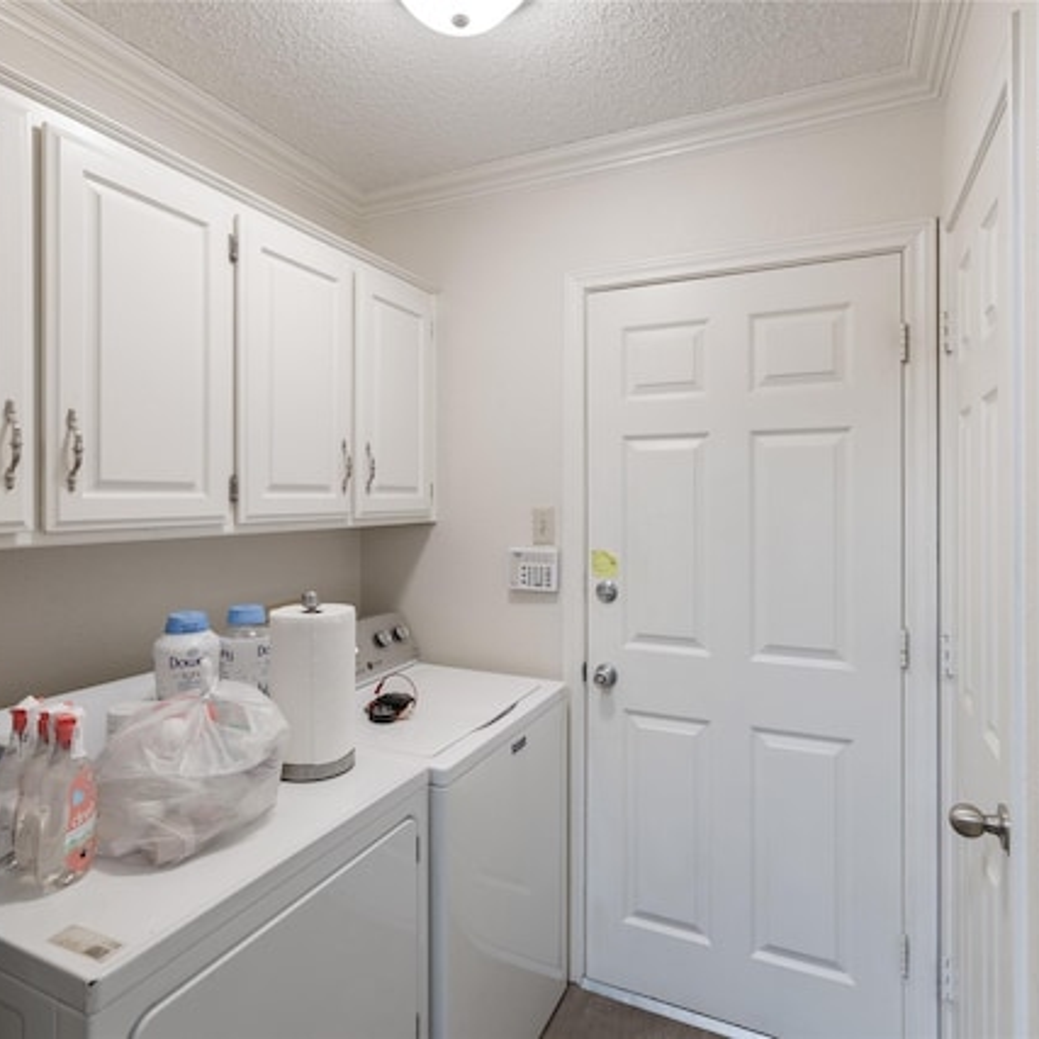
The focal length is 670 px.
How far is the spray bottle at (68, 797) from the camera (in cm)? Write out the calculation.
Opposite edges: (80, 711), (60, 887)
Physical size: about 25.0 cm
Size in pixels = sqrt((80 - 60)^2 + (887 - 711)^2) = 177 px
Distance from the camera = focal length * physical size / size in pixels = 670 * 25.0 / 177 = 94.6 cm
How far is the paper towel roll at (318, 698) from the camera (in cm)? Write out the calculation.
Opposite edges: (312, 592), (314, 780)
Physical size: about 36.4 cm
Size in pixels = sqrt((314 - 312)^2 + (780 - 592)^2) = 188 px
Distance from the camera = focal length * physical size / size in pixels = 670 * 36.4 / 188 = 129.7 cm
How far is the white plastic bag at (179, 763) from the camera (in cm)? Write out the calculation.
Opposite edges: (94, 774), (282, 774)
Physical size: about 28.6 cm
Size in pixels = 282 - 94 = 188 px
Distance from the camera = focal length * physical size / size in pixels = 670 * 28.6 / 188 = 101.9 cm
